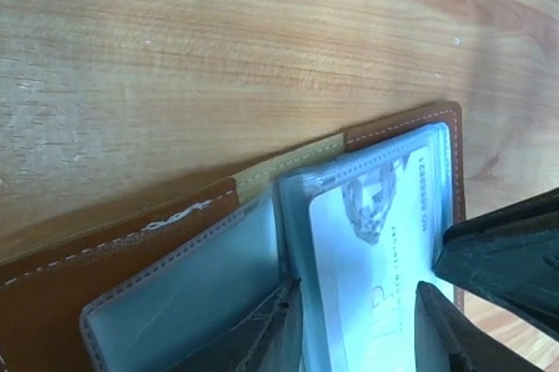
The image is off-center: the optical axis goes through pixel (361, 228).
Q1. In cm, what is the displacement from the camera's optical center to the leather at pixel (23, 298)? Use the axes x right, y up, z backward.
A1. (-6.3, -1.3, -10.0)

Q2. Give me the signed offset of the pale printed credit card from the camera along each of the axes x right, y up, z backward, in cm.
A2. (0.4, 0.4, -15.6)

